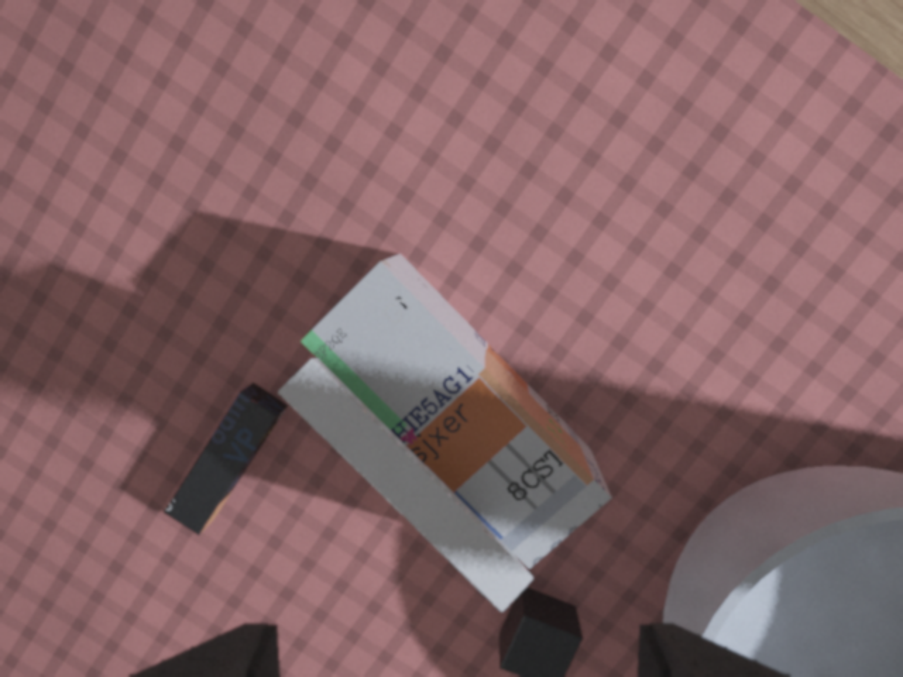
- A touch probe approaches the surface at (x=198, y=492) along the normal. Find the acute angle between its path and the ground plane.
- 90°.
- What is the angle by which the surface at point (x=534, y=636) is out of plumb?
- 90°.
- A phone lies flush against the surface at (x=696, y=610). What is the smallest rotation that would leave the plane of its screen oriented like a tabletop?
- 88°.
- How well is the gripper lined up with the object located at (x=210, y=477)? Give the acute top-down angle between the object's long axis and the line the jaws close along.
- 56°.
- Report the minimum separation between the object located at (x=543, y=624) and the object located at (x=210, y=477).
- 0.143 m.
